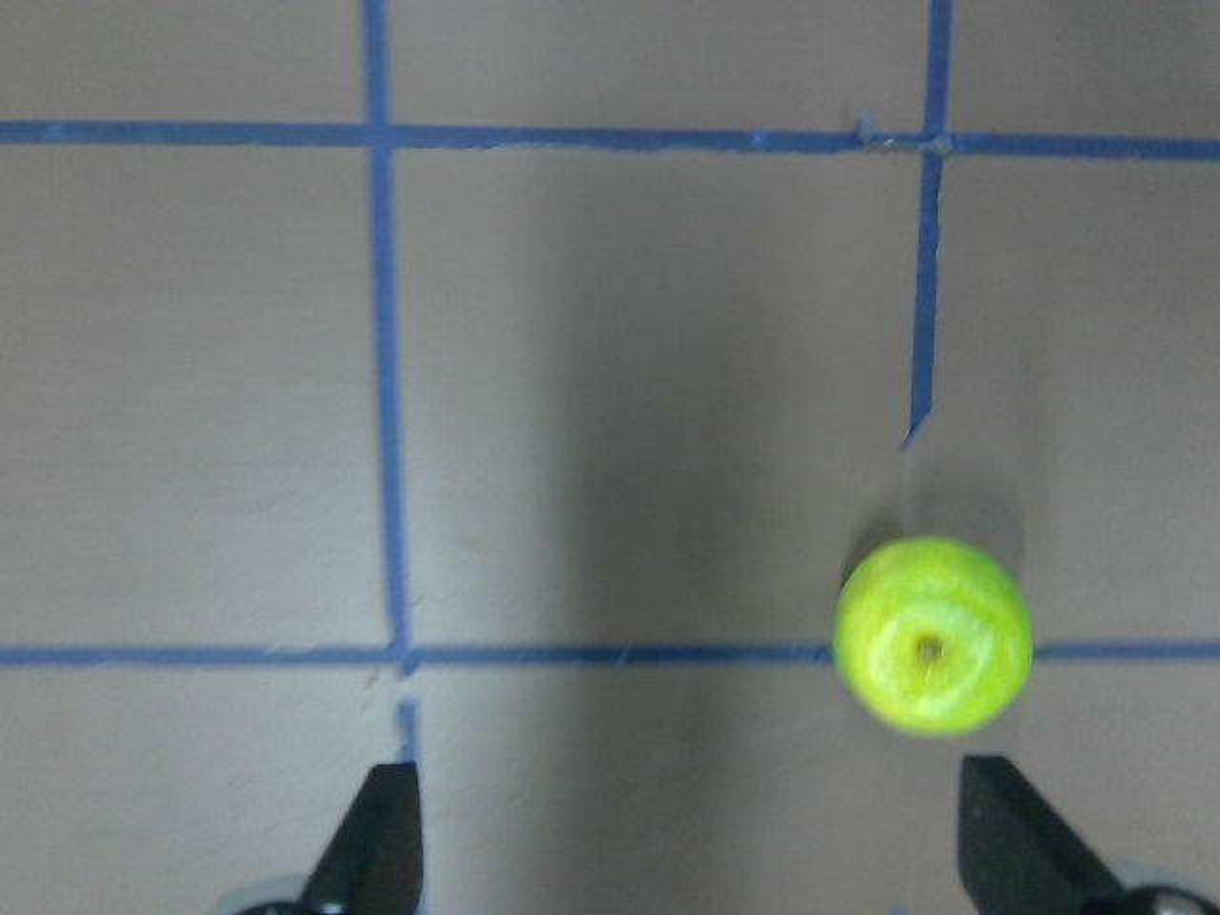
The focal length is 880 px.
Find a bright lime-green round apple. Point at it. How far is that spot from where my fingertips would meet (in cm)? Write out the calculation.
Where the fingertips would meet: at (683, 778), depth ≈ 16.0 cm
Bright lime-green round apple: at (935, 639), depth ≈ 37.2 cm
Forward = object depth - fingertip depth = 37.2 - 16.0 = 21.2 cm
Right of the fingertips ≈ 12.2 cm
Down from the fingertips ≈ 1.8 cm
Straight-line distance = sqrt(forward^2 + right^2 + down^2) = sqrt(21.2^2 + 12.2^2 + 1.8^2) = 24.5 cm
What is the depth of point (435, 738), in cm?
42.0
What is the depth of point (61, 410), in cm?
39.8
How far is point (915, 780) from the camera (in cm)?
43.1
